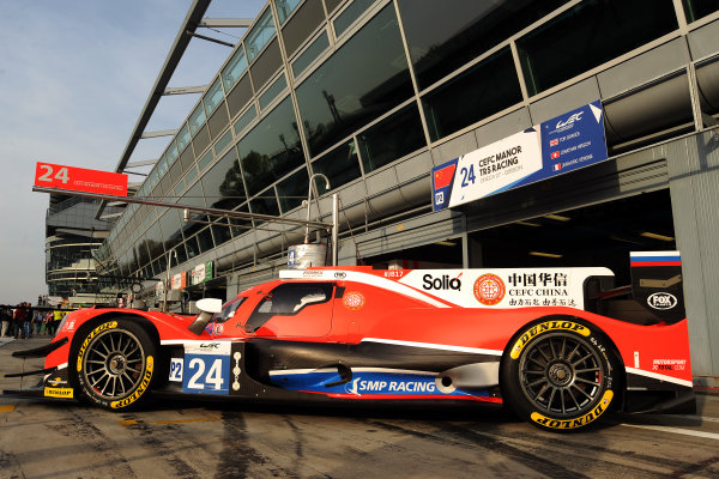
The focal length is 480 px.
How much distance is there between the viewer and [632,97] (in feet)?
30.1

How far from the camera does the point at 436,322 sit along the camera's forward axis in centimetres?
480

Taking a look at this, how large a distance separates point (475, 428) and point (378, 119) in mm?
11980

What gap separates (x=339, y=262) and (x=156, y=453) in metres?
14.3

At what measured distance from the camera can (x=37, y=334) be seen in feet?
109

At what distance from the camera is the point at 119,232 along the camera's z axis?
2272 inches

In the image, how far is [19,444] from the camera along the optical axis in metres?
3.62

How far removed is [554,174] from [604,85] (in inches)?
77.5

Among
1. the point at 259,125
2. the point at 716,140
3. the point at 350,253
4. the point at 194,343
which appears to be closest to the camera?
the point at 194,343

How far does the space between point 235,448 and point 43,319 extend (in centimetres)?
4278

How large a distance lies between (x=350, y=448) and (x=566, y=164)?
7.96m

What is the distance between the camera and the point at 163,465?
3170 mm

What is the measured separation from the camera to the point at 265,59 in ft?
68.2

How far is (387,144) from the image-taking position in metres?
15.0

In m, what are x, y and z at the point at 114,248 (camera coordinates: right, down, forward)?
(-31.29, 1.15, 61.53)

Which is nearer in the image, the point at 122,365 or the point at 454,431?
the point at 454,431

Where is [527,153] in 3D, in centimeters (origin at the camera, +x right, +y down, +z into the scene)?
(363, -185, 1039)

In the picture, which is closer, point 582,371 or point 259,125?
point 582,371

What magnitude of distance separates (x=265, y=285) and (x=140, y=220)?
44.7 meters

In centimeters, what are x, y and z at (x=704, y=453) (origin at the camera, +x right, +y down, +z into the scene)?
(245, 152, 343)

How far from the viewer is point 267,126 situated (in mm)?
20891

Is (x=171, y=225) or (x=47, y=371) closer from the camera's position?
(x=47, y=371)

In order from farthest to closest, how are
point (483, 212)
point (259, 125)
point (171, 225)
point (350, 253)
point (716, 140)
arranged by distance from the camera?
point (171, 225) → point (259, 125) → point (350, 253) → point (483, 212) → point (716, 140)
